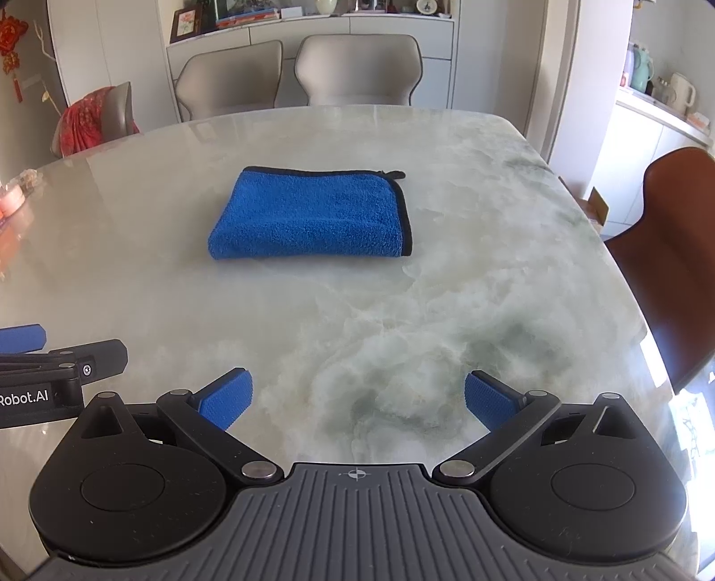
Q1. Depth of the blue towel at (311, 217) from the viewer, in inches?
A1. 12.8 in

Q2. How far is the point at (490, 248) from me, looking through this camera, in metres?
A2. 0.333 m

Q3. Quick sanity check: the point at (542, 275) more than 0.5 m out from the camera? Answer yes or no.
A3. No

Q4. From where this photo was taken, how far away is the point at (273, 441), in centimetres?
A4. 20.9 cm

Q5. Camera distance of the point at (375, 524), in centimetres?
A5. 4.4 cm

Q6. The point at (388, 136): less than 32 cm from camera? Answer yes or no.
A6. No

